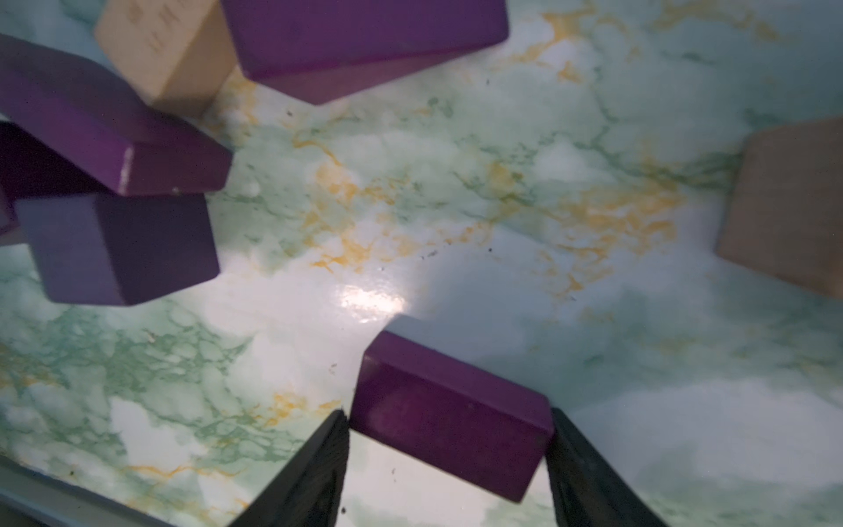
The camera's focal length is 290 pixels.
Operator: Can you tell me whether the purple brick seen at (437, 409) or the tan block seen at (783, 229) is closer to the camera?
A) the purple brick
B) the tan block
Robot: B
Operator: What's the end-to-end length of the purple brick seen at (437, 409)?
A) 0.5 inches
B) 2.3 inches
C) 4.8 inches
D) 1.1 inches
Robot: B
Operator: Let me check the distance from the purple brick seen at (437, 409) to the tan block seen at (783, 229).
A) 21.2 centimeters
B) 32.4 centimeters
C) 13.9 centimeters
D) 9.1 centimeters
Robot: D
